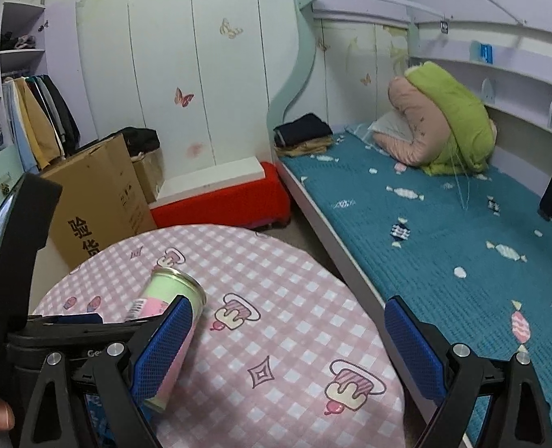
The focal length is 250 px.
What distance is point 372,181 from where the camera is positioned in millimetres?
1051

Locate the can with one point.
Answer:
[169, 294]

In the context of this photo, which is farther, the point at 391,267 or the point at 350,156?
the point at 350,156

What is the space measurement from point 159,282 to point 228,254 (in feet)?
0.431

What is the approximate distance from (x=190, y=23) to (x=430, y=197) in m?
1.581

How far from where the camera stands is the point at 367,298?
0.652 m

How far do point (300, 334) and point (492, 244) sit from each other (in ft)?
2.633

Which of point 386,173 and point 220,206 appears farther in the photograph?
point 220,206

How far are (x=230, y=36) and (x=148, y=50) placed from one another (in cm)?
50.0

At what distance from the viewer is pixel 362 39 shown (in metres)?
1.288

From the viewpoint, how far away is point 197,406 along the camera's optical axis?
0.172 metres

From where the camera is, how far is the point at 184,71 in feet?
3.993

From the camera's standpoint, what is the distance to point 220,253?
1.140ft

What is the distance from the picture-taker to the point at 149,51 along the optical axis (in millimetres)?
1081

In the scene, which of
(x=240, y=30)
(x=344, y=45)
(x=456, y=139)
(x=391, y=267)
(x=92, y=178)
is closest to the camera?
(x=391, y=267)

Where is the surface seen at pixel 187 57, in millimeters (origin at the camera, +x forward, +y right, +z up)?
(1174, -532, 986)

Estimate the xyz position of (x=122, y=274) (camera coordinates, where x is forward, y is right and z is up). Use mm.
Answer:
(337, -243, -77)

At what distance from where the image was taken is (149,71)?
3.780 feet
